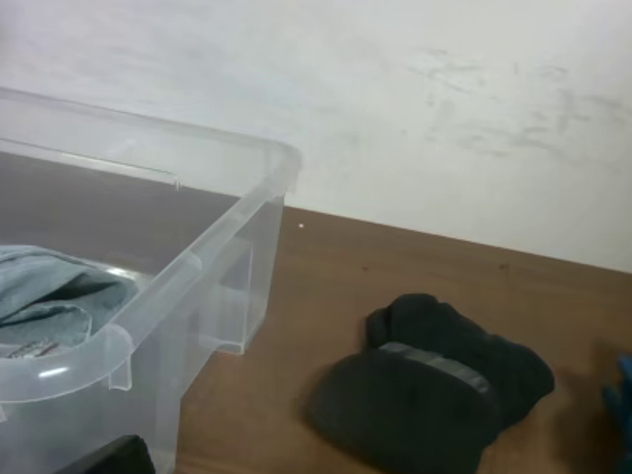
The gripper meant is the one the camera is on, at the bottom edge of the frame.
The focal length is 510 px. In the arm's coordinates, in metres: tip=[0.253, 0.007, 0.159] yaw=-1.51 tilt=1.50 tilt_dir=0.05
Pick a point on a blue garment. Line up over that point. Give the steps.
Blue garment: at (13, 300)
Spot straight below the gripper: below the picture
Gap right in the picture ≈ -0.235 m
Gap up in the picture ≈ 0.219 m
Picture right, in the arm's axes = (cos(yaw), sin(yaw)) = (cos(-1.51), sin(-1.51)) = (0.061, -0.998)
Picture up, in the arm's axes = (-sin(yaw), cos(yaw)) = (0.998, 0.061)
Move = gap right * picture right + gap up * picture up = -0.235 * (0.061, -0.998) + 0.219 * (0.998, 0.061) = (0.204, 0.248) m
Target = tip + move = (0.253, 0.007) + (0.204, 0.248) = (0.457, 0.255) m
Length of the move = sqrt(0.204^2 + 0.248^2) = 0.321 m
Lined up before the move (within 0.02 m)? 0.321 >= 0.02, so no
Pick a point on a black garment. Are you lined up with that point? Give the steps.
Black garment: at (399, 409)
Spot straight below the gripper: below the picture
Gap right in the picture ≈ 0.027 m
Gap up in the picture ≈ 0.158 m
Picture right, in the arm's axes = (cos(yaw), sin(yaw)) = (cos(-1.51), sin(-1.51)) = (0.061, -0.998)
Picture up, in the arm's axes = (-sin(yaw), cos(yaw)) = (0.998, 0.061)
Move = gap right * picture right + gap up * picture up = 0.027 * (0.061, -0.998) + 0.158 * (0.998, 0.061) = (0.159, -0.017) m
Target = tip + move = (0.253, 0.007) + (0.159, -0.017) = (0.412, -0.010) m
Length of the move = sqrt(0.159^2 + (-0.017)^2) = 0.160 m
Lined up (within 0.02 m)? 0.160 >= 0.02, so no
